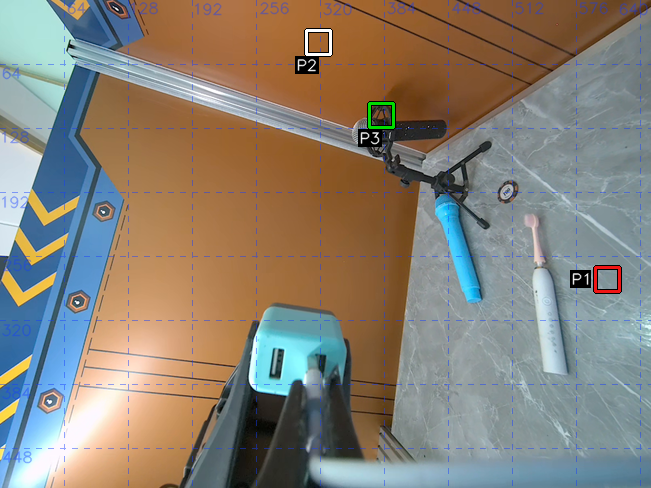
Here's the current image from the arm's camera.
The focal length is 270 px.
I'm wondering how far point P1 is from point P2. 22.3 inches
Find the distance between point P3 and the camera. 24.5 inches
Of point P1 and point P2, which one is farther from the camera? point P2
